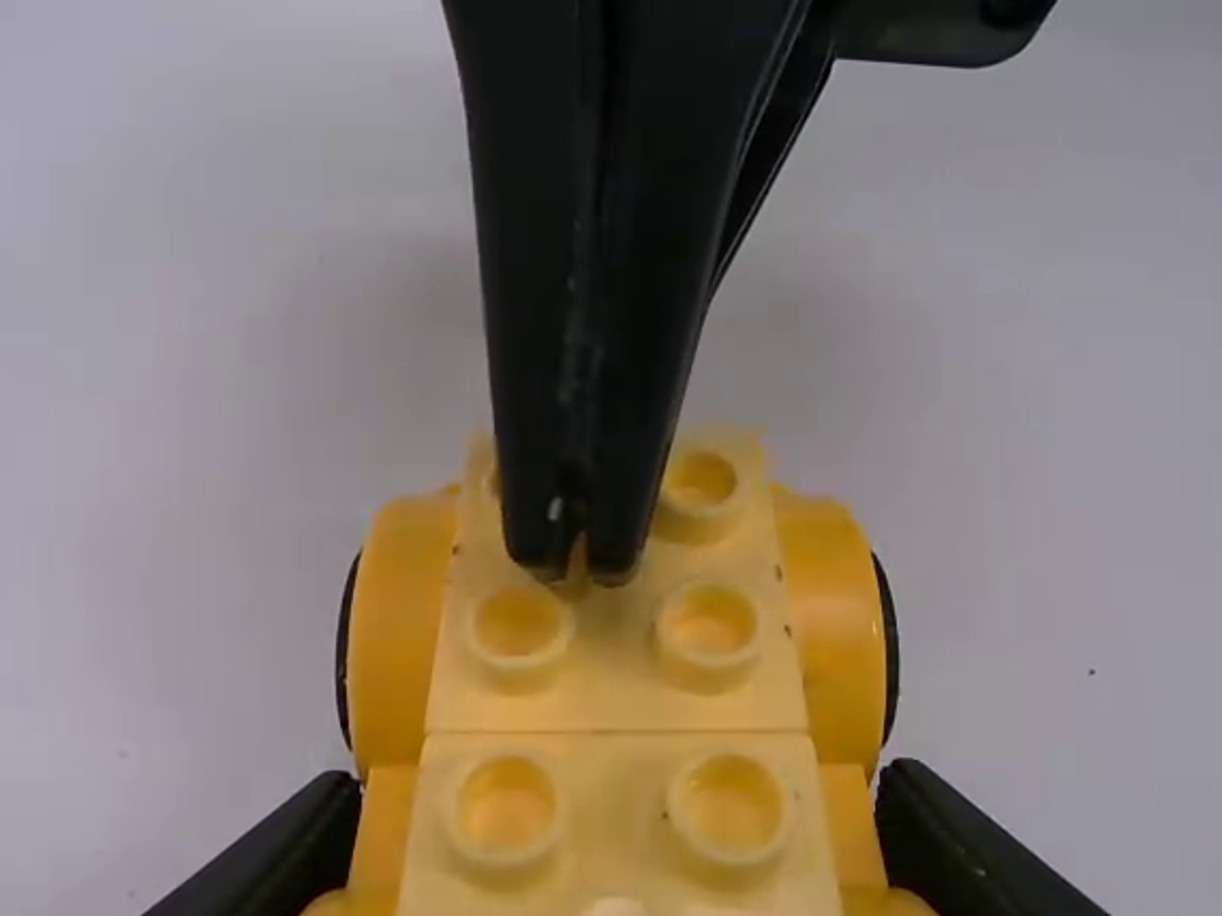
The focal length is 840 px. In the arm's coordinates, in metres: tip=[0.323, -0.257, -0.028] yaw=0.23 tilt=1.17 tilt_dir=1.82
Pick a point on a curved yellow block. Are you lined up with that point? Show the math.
Curved yellow block: at (827, 557)
Spot straight below the gripper: (619, 814)
Error right in the picture ≈ 0.022 m
Error up in the picture ≈ 0.016 m
Picture right, in the arm's axes = (cos(yaw), sin(yaw)) = (cos(0.23), sin(0.23)) = (0.974, 0.228)
Picture up, in the arm's axes = (-sin(yaw), cos(yaw)) = (-0.228, 0.974)
Move = error right * picture right + error up * picture up = 0.022 * (0.974, 0.228) + 0.016 * (-0.228, 0.974) = (0.018, 0.021) m
Target = tip + move = (0.323, -0.257) + (0.018, 0.021) = (0.341, -0.236) m
Distance to move = sqrt(0.018^2 + 0.021^2) = 0.028 m
Lined up (within 0.02 m)? 0.028 >= 0.02, so no
